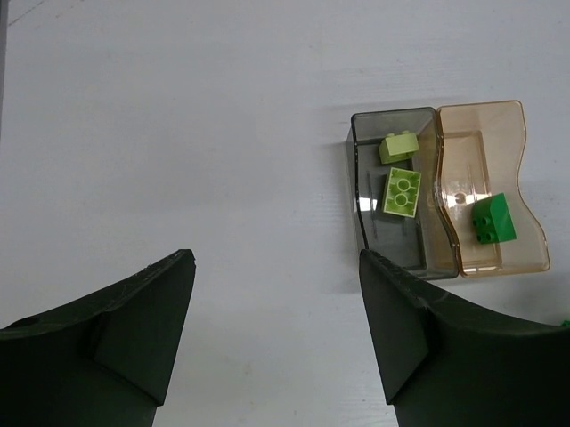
1. Would pushing the small yellow-green lego at x=396, y=147 to the left, as seen from the camera, move it toward the dark green lego at x=493, y=226?
no
2. A person facing toward the camera: which side of the small yellow-green lego at x=396, y=147 is the dark green lego at x=493, y=226 on for them, right or left?
left
3. After rotating the image 180 degrees, would the dark green lego at x=493, y=226 be shown lower than the small yellow-green lego at x=396, y=147?
no
